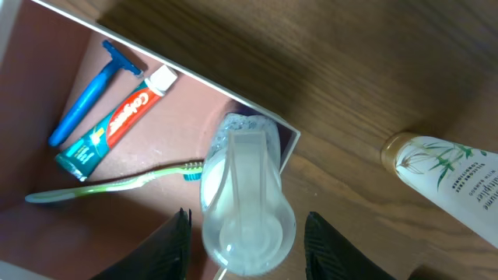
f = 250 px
fingertips to the tube near column 80, row 158: 22.0 cm
sideways alignment to the bottle near column 448, row 169: right: 14.9 cm
